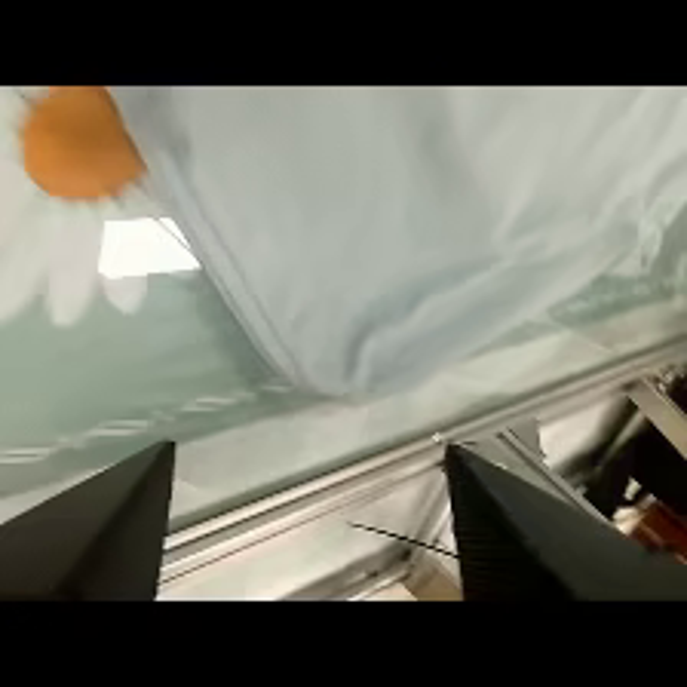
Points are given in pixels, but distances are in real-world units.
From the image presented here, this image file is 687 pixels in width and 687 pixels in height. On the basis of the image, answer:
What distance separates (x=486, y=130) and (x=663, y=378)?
1.302 feet

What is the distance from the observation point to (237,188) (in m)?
0.231

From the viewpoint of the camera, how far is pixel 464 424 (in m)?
0.435

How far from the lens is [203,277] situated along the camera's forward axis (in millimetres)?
245

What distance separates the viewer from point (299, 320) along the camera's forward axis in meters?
0.288

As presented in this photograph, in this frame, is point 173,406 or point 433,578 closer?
point 173,406

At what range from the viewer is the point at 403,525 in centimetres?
47.9

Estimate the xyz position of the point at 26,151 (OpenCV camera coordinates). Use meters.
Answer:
(-0.074, -0.051, 0.185)

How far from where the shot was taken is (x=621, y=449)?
66.6 cm

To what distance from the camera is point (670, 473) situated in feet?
2.184

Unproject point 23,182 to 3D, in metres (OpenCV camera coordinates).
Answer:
(-0.076, -0.044, 0.189)

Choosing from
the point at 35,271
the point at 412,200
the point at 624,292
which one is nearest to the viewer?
the point at 35,271

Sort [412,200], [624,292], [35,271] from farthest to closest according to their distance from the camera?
1. [624,292]
2. [412,200]
3. [35,271]

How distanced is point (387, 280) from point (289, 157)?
0.086 meters

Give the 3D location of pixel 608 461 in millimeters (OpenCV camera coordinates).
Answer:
(263, 97, 672)

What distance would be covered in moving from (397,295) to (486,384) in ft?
0.431

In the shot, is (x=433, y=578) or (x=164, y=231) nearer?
(x=164, y=231)

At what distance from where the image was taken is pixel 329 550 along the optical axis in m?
0.437

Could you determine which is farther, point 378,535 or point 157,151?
point 378,535

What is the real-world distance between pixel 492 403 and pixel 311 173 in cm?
24.2

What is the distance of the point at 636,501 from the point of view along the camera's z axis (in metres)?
0.711

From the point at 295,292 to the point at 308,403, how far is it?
6.7 cm

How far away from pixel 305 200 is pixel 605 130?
16.9 cm
